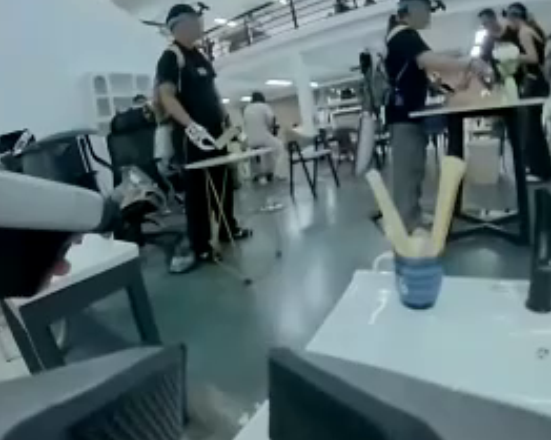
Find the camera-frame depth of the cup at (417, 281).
It's 0.46 m away.
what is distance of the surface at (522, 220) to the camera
The surface at (522, 220) sits about 1.48 m away.
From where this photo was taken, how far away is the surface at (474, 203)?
The camera is 2.34 m from the surface at (474, 203).
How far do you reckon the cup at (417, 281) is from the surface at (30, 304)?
About 0.89 m apart.
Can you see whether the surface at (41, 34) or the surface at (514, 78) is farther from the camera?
The farther one is the surface at (41, 34).
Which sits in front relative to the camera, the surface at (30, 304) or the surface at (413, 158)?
The surface at (30, 304).
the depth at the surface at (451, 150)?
Approximately 1.71 m.
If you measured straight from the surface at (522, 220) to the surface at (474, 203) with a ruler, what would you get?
The distance is about 0.91 m.
